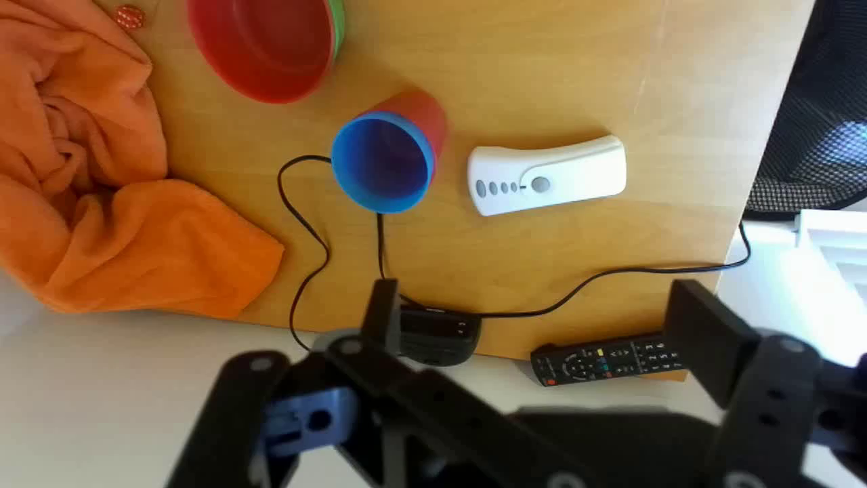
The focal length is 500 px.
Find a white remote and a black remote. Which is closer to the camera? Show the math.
White remote: at (549, 176), depth ≈ 40.8 cm
Black remote: at (605, 360), depth ≈ 51.4 cm
Depths: 40.8 < 51.4
Closer to the camera: white remote
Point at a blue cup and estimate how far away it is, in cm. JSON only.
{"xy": [383, 162], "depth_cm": 42.7}
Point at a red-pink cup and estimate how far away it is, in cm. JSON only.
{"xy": [430, 119], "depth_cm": 39.0}
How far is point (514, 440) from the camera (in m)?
0.077
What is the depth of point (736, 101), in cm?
37.8
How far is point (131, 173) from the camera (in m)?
0.517
